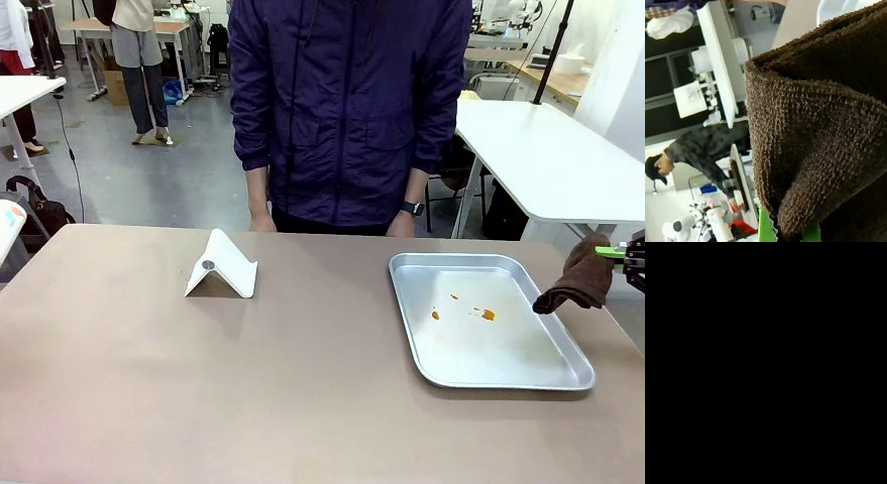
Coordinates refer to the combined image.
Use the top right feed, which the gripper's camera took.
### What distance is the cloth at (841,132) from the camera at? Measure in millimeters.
Somewhere near 107 mm.

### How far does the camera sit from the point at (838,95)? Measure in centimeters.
About 10.3 cm from the camera.

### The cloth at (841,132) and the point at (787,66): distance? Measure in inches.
It comes to 1.1 in.

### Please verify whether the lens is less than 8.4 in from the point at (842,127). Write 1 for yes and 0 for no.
1

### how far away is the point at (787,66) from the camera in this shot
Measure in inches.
Approximately 4.5 in.

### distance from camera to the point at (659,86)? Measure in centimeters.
Its depth is about 598.9 cm.

